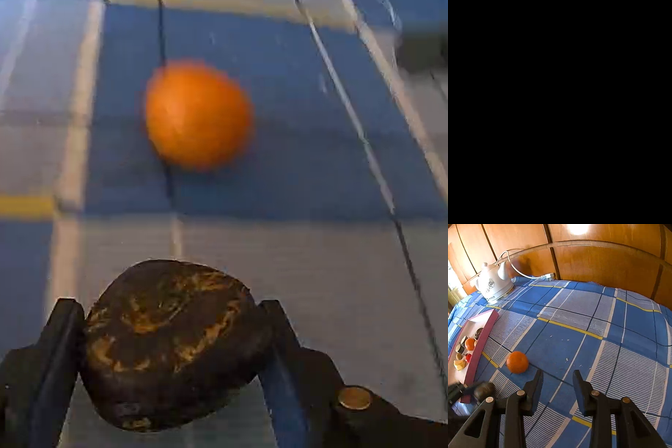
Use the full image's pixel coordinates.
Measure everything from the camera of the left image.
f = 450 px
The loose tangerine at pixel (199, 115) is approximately 1.6 inches in width.
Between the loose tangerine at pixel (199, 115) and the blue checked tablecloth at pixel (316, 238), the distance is 2.6 inches.
